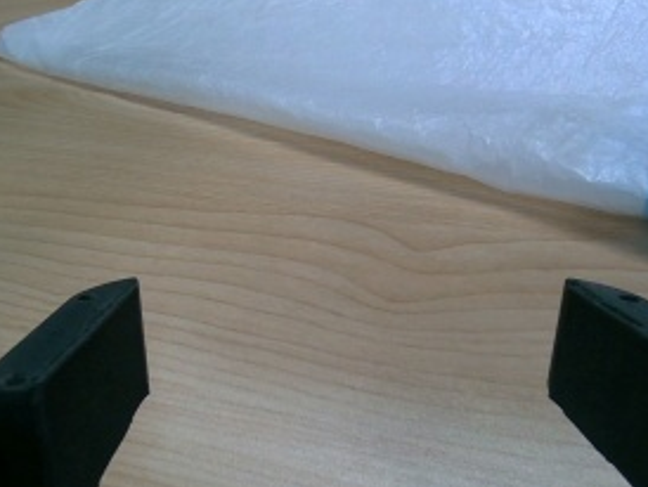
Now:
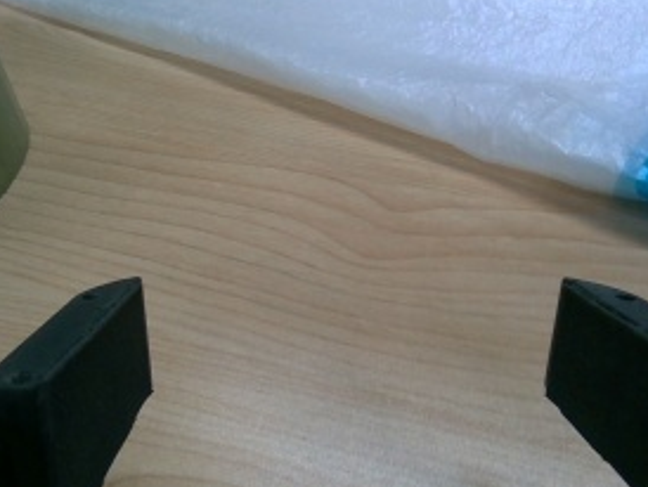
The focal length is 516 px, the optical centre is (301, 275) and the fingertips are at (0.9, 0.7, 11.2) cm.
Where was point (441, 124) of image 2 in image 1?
[459, 158]
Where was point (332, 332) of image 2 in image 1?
[359, 381]
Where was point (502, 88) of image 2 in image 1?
[518, 117]
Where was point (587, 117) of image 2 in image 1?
[609, 139]
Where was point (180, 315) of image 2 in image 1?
[212, 372]
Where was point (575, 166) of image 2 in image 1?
[600, 192]
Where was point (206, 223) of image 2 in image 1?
[234, 276]
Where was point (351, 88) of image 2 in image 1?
[367, 129]
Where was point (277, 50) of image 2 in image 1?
[294, 97]
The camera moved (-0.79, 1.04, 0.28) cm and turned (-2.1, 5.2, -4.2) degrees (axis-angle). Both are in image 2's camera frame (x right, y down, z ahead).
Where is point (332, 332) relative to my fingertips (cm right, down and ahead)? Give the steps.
Match in image 1: (359, 381)
Lens distortion: small
With the camera's turn undone = (359, 381) rotated by (2.1, -5.2, 4.2) degrees = (305, 363)
Parallax in y = 363 − 332 = 31 px
Pixels from centre = 363 − 275 = 88 px
Depth = (focal length × move down − pixels from centre × move ahead) ÷ parallax = (516 × 1.04 − 88 × 0.28) ÷ 31 = (536.64 − 24.64) ÷ 31 = 512 ÷ 31 = 16.5 cm
Right of the camera = (x − centre x) × depth ÷ focal length = (332 − 301) × 16.5 ÷ 516 = 1.0 cm
Down from the camera = (y − centre y) × depth ÷ focal length = (332 − 275) × 16.5 ÷ 516 = 1.8 cm
From the fingertips = (right, down, depth) − fingertips = (1.0, 1.8, 16.5) − (0.9, 0.7, 11.2) = (0.1, 1.1, 5.3) cm
Between the fingers? no
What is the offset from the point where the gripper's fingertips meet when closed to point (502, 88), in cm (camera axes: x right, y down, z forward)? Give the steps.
Match in image 1: (518, 117)
Lens distortion: small
With the camera's turn undone = (518, 117) rotated by (2.1, -5.2, 4.2) degrees = (478, 116)
Parallax in y = 116 − 88 = 28 px
Pixels from centre = 116 − 275 = -159 px
Depth = (focal length × move down − pixels from centre × move ahead) ÷ parallax = (516 × 1.04 − (-159) × 0.28) ÷ 28 = (536.64 − (-44.52)) ÷ 28 = 581.16 ÷ 28 = 20.8 cm
Right of the camera = (x − centre x) × depth ÷ focal length = (502 − 301) × 20.8 ÷ 516 = 8.1 cm
Down from the camera = (y − centre y) × depth ÷ focal length = (88 − 275) × 20.8 ÷ 516 = -7.5 cm
From the fingertips = (right, down, depth) − fingertips = (8.1, -7.5, 20.8) − (0.9, 0.7, 11.2) = (7.2, -8.2, 9.6) cm
Between the fingers? no
